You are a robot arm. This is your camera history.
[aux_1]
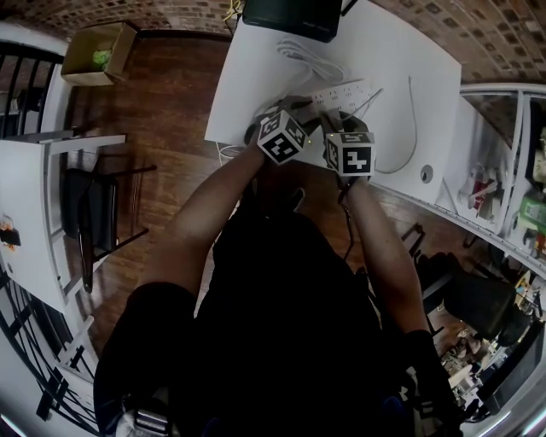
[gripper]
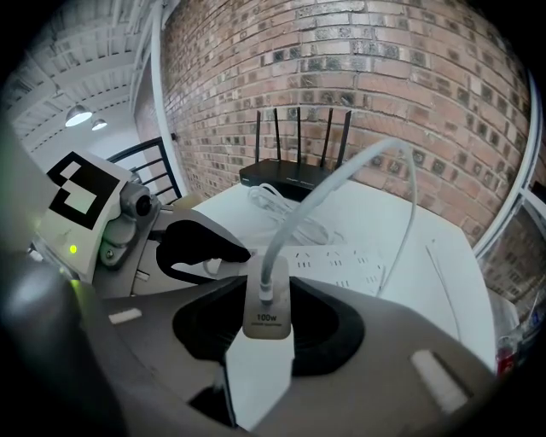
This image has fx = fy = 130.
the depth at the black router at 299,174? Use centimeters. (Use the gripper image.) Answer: 33.4 cm
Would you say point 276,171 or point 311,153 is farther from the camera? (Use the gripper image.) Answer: point 311,153
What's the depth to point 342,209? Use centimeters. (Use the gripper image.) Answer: 28.5 cm
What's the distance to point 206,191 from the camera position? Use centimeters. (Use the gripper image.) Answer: 120.1 cm
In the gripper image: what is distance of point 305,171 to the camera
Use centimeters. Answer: 35.0 cm
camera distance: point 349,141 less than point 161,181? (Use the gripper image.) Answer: yes
